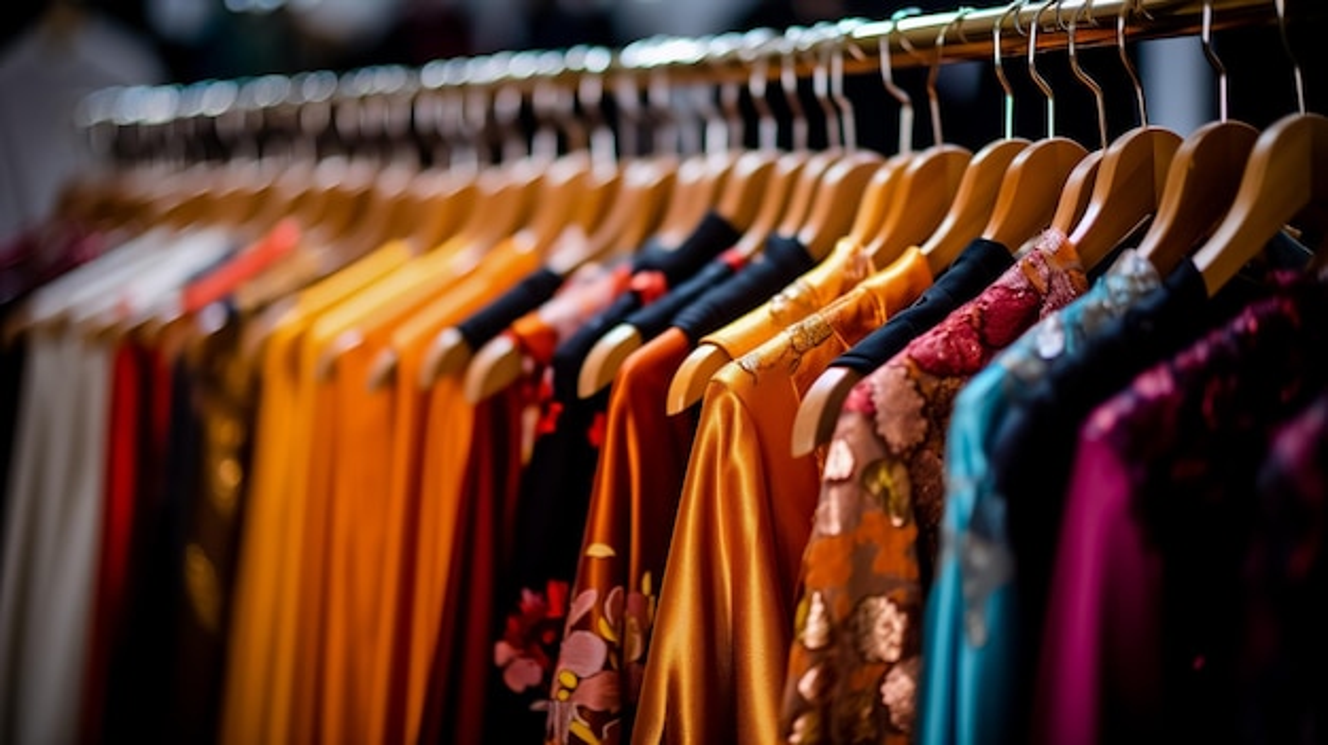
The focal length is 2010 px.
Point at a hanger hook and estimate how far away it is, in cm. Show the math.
Location: (936, 71)
Endpoints: (936, 143), (955, 11)
Span in the image = sqrt((955 - 936)^2 + (143 - 11)^2) = 133 px
Physical span: about 10.0 cm
Distance from the camera = focal length * physical span / span in the image = 2010 * 10.0 / 133 = 151.1 cm
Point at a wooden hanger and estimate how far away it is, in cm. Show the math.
Location: (811, 228)
Endpoints: (582, 397), (853, 143)
Span in the image = sqrt((853 - 582)^2 + (397 - 143)^2) = 371 px
Physical span: about 28.3 cm
Distance from the camera = focal length * physical span / span in the image = 2010 * 28.3 / 371 = 153.3 cm
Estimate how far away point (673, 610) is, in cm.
135.7
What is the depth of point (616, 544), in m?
1.423
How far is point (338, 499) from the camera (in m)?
1.657
